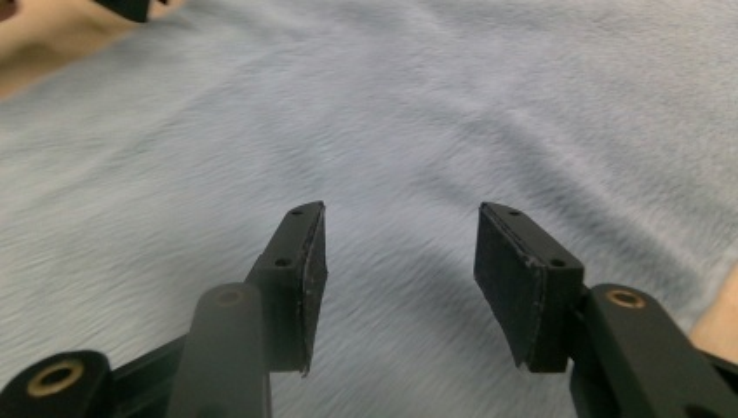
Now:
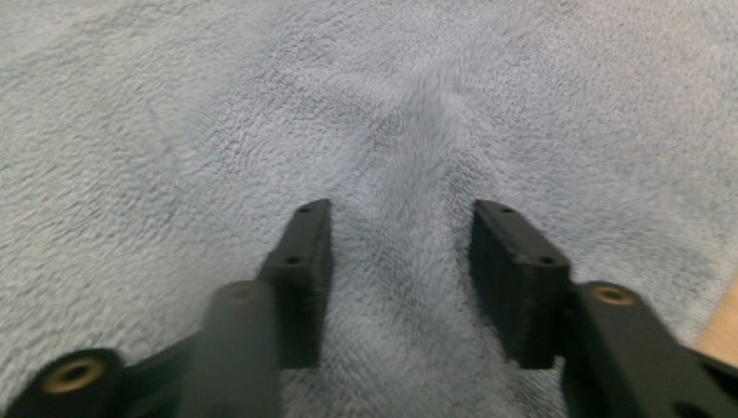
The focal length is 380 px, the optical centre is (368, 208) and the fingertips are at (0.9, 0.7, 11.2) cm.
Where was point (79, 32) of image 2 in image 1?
[240, 72]
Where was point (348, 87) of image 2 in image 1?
[438, 101]
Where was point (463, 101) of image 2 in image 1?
[530, 111]
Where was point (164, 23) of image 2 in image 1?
[297, 62]
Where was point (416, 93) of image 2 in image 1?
[491, 103]
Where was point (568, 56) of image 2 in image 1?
[617, 66]
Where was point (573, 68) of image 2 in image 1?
[621, 75]
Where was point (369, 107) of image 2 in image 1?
[456, 114]
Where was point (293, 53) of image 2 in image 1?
[395, 79]
